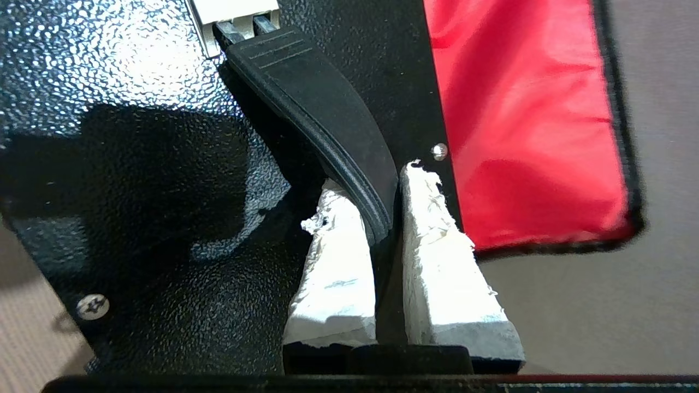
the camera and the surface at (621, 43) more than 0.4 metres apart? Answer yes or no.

No

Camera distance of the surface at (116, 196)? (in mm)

124 millimetres

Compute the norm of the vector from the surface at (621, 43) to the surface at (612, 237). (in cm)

13.7 centimetres

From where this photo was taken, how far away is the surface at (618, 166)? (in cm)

24.7 centimetres

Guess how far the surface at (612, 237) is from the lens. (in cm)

26.5 centimetres

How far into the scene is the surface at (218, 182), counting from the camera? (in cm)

14.3 centimetres

